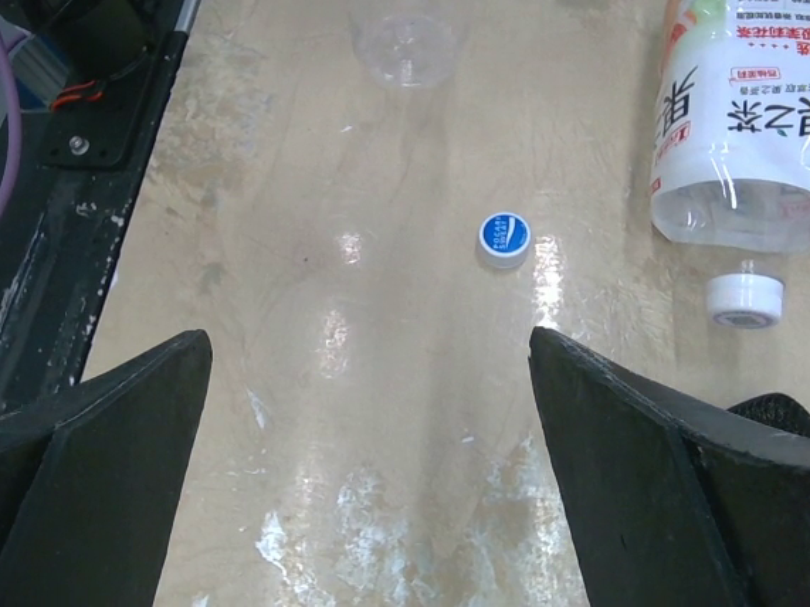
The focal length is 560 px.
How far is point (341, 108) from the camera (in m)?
0.390
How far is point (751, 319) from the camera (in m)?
0.255
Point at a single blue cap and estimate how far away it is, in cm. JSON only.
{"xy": [504, 237], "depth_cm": 31.7}
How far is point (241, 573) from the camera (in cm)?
28.6
